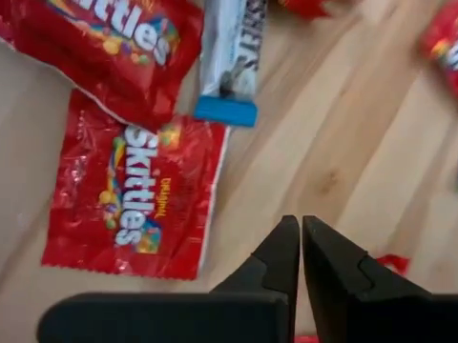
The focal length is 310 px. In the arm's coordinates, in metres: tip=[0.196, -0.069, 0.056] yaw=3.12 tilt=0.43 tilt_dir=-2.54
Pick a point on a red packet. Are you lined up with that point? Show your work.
Red packet: at (132, 197)
Going straight down, the gripper lands at: (248, 196)
Error right in the picture ~ -0.059 m
Error up in the picture ~ 0.004 m
Picture right, in the arm's axes = (cos(yaw), sin(yaw)) = (cos(3.12), sin(3.12)) = (-1.000, 0.022)
Picture up, in the arm's axes = (-sin(yaw), cos(yaw)) = (-0.022, -1.000)
Move = error right * picture right + error up * picture up = -0.059 * (-1.000, 0.022) + 0.004 * (-0.022, -1.000) = (0.059, -0.005) m
Target = tip + move = (0.196, -0.069) + (0.059, -0.005) = (0.255, -0.074) m
Length of the move = sqrt(0.059**2 + (-0.005)**2) = 0.059 m
Lined up (within 0.02 m)? 0.059 >= 0.02, so no
